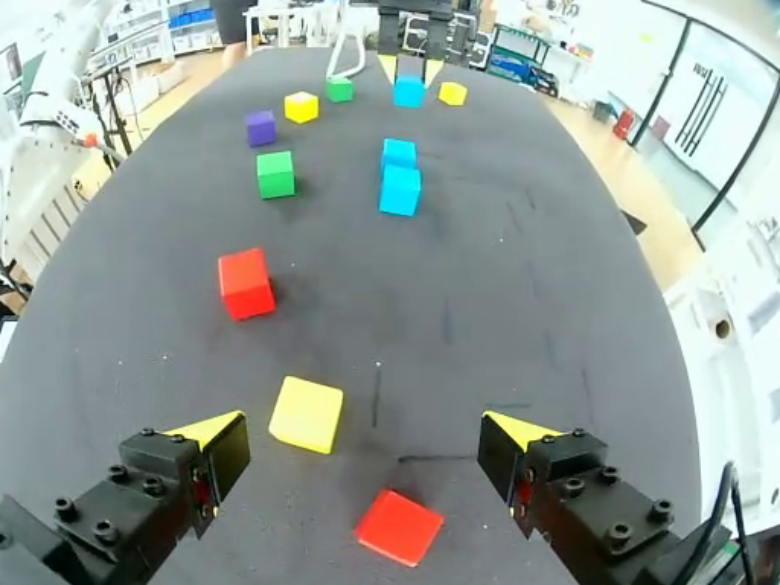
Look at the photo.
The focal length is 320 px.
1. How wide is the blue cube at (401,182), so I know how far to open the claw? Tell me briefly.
For the blue cube at (401,182), the width is 3.0 cm.
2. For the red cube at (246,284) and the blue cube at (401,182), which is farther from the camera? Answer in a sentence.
From the camera's viewpoint, the farther of the red cube at (246,284) and the blue cube at (401,182) is the blue cube.
